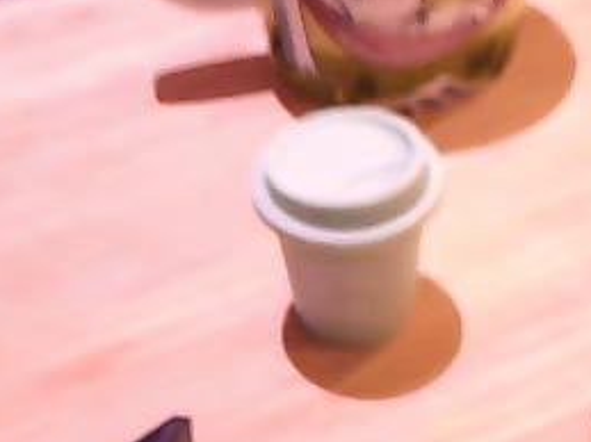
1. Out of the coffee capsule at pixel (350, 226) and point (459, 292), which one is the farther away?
Point (459, 292).
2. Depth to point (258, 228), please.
Approximately 24.2 cm.
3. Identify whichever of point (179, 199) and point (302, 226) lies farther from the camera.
Point (179, 199).
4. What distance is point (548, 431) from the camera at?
Approximately 19.3 cm.
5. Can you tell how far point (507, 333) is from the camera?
Approximately 21.2 cm.
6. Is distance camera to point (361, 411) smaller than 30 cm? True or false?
True.
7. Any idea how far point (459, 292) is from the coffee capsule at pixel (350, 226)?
Approximately 4.8 cm.
